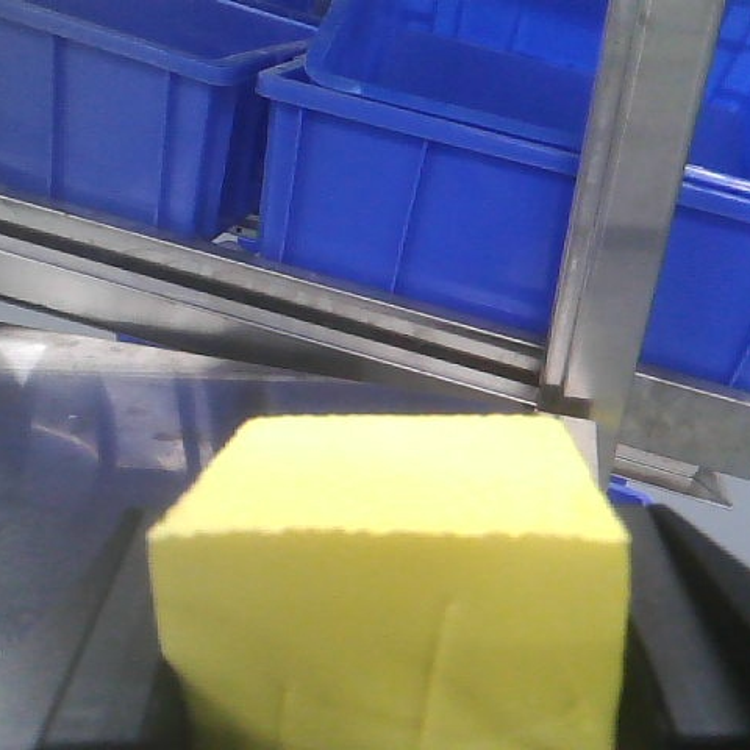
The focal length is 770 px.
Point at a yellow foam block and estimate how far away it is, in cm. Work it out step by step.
Location: (396, 577)
Endpoints: (152, 582), (628, 582)
Size in pixels = 628 − 152 = 476 px
Actual size ≈ 4.9 cm
Distance from the camera = focal length × actual size / size in pixels = 770 × 4.9 / 476 = 7.9 cm
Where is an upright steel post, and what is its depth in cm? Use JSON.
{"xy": [632, 202], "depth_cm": 52.4}
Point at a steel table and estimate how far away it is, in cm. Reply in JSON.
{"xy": [36, 452], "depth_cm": 47.6}
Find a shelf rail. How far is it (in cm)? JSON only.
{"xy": [286, 321], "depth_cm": 63.1}
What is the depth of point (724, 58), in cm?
83.1
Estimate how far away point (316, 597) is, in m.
0.080
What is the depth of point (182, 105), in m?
0.621
